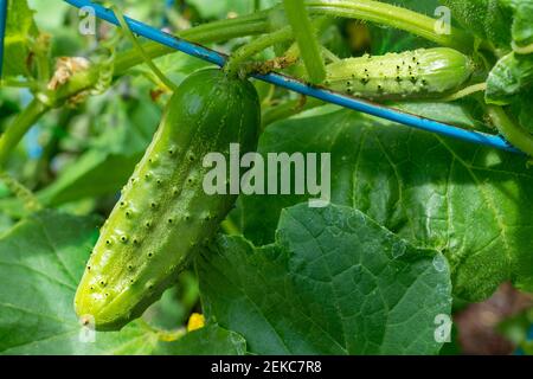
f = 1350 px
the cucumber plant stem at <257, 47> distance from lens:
51 cm
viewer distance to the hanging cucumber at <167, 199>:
51 cm
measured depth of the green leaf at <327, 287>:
51 cm
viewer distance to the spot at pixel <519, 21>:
47 cm
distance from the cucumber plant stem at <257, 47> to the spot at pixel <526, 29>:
10 cm
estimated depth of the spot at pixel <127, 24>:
51 cm
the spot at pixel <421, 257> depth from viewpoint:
51 cm
